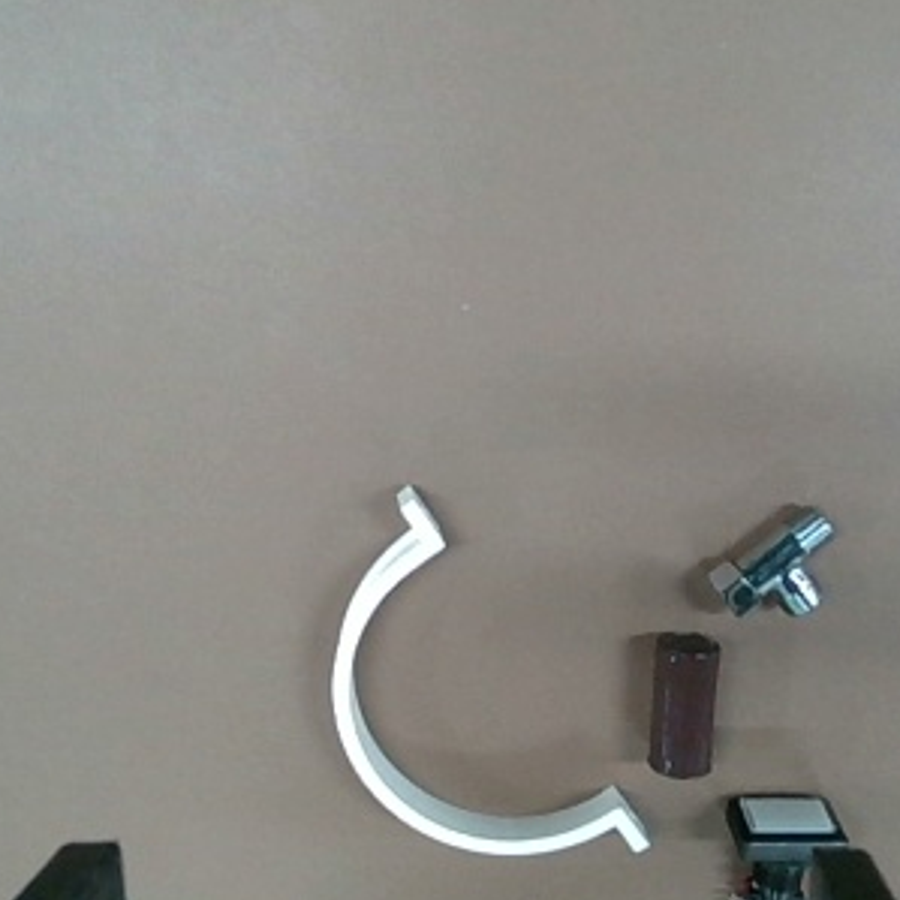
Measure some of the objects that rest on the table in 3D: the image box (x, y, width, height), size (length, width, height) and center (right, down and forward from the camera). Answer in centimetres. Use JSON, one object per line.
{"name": "metal pipe fitting", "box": [707, 509, 127, 108], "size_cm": [5.8, 4.1, 1.7], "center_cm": [15.0, 5.6, 52.2]}
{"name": "dark brown cylinder", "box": [647, 632, 75, 148], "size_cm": [6.2, 2.8, 2.1], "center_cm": [10.6, 11.6, 53.0]}

